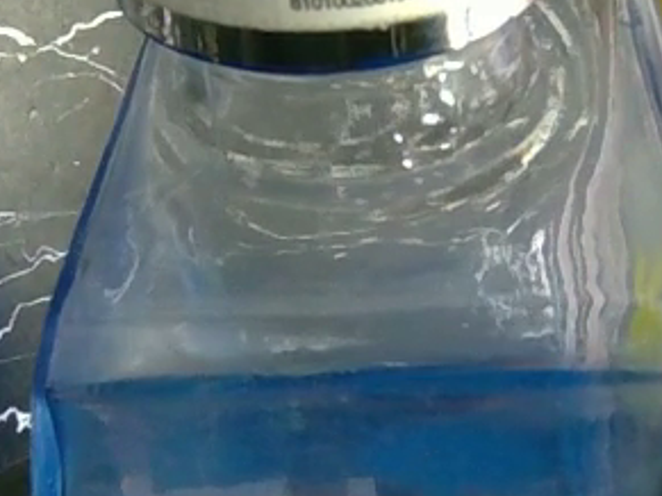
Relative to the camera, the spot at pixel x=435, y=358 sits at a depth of 7.4 centimetres.
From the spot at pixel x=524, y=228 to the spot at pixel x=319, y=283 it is 1.7 centimetres.
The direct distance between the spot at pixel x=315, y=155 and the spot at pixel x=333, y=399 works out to 2.1 centimetres.
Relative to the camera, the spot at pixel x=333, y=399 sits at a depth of 7.4 centimetres.
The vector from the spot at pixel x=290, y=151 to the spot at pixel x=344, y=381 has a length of 2.1 centimetres.
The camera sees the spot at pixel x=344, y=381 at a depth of 7.4 centimetres.
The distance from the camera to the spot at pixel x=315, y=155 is 8.3 centimetres.
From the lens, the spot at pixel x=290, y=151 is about 8.3 centimetres away.
